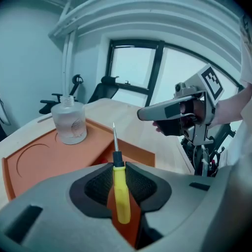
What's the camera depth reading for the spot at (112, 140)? About 17.5 cm
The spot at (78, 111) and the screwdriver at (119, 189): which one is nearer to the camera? The screwdriver at (119, 189)
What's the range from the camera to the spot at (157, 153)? About 26.3 cm
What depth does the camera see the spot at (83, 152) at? About 12.2 cm
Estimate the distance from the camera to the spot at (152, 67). About 97.7 cm
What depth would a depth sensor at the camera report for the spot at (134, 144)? About 27.8 cm
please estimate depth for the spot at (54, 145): About 10.9 cm
